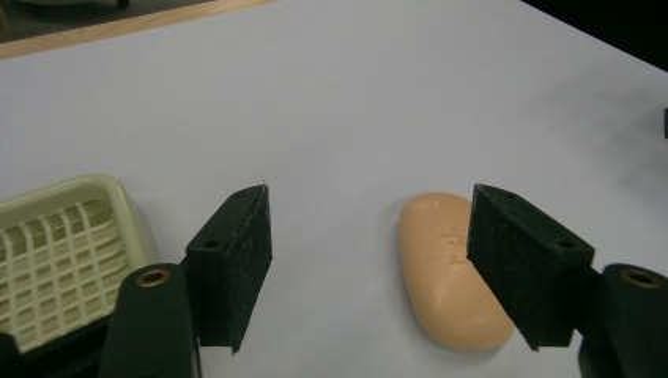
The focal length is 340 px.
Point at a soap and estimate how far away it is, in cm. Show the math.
Location: (449, 273)
Edge pixels: (420, 196), (474, 350)
Apparent size = sqrt((474 - 420)^2 + (350 - 196)^2) = 163 px
True size: about 8.7 cm
Distance = focal length * true size / apparent size = 340 * 8.7 / 163 = 18.1 cm
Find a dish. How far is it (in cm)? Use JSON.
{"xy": [54, 255], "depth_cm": 17.3}
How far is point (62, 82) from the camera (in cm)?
27.8
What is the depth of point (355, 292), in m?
0.190
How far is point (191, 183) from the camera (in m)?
0.227
